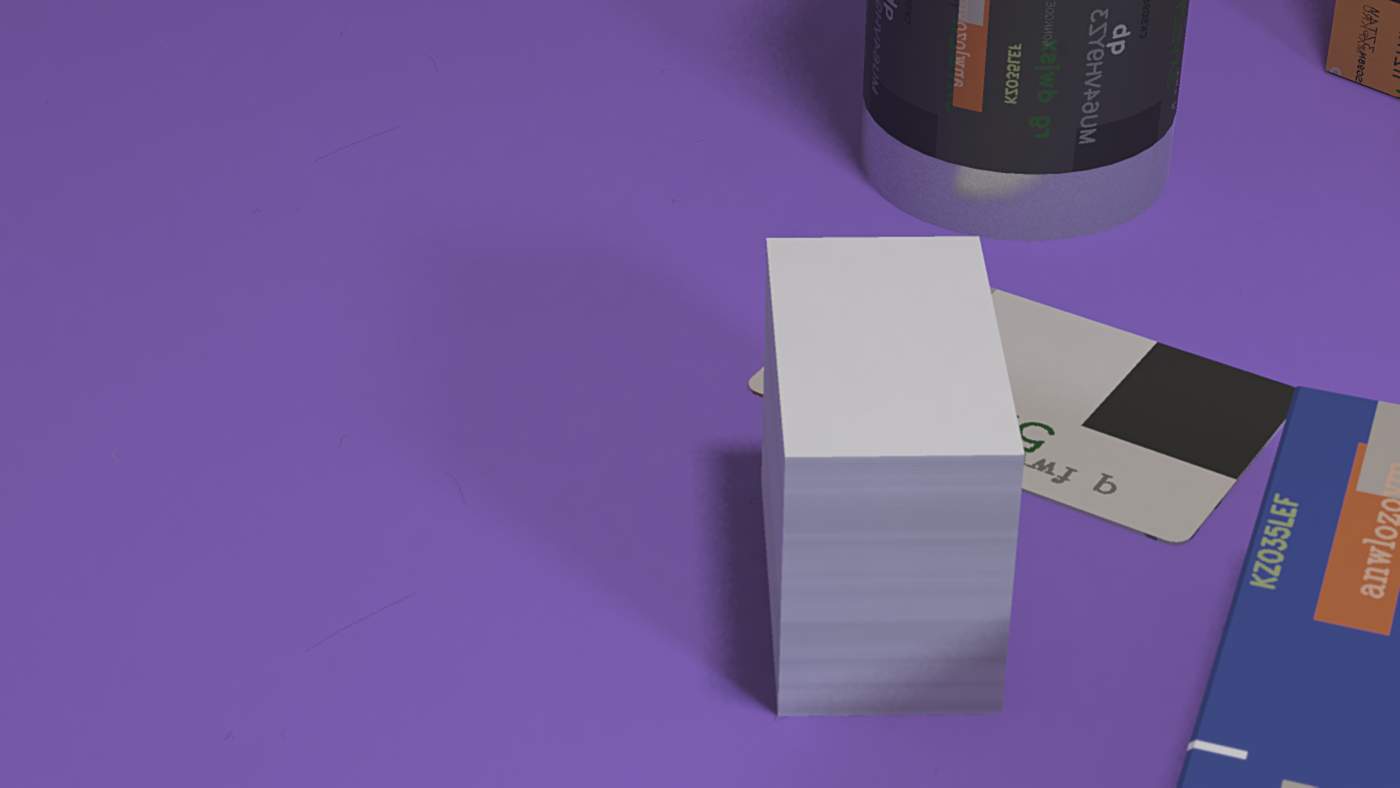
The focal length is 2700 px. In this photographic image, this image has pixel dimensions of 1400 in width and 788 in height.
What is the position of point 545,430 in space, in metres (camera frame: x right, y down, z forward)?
(-0.027, 0.006, 0.475)

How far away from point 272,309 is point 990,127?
140mm

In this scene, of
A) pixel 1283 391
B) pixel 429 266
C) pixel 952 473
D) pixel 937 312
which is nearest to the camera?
pixel 952 473

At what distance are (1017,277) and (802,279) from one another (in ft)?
0.338

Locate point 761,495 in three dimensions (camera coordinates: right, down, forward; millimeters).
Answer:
(10, 17, 460)

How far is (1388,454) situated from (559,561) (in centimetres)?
13.4

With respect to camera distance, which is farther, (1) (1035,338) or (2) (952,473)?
(1) (1035,338)

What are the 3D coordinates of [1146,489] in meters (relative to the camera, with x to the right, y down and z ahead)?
(0.076, 0.016, 0.460)

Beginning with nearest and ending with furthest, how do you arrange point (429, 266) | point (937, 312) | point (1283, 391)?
point (937, 312) < point (1283, 391) < point (429, 266)

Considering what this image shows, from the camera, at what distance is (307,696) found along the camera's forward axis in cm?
41.7

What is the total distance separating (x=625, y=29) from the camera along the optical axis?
0.602 meters

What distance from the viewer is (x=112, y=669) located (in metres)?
0.422

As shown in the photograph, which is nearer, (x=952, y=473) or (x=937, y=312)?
(x=952, y=473)

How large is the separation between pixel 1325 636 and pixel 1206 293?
0.505 feet

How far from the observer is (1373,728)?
0.353 meters

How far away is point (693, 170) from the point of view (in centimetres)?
55.1

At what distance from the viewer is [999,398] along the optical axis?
0.398 m

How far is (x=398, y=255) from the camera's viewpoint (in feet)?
1.716

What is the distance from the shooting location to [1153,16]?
20.06 inches

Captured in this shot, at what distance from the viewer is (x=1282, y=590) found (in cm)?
37.7

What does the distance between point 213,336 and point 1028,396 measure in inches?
5.90

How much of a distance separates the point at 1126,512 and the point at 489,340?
123mm

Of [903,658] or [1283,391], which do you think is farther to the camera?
[1283,391]
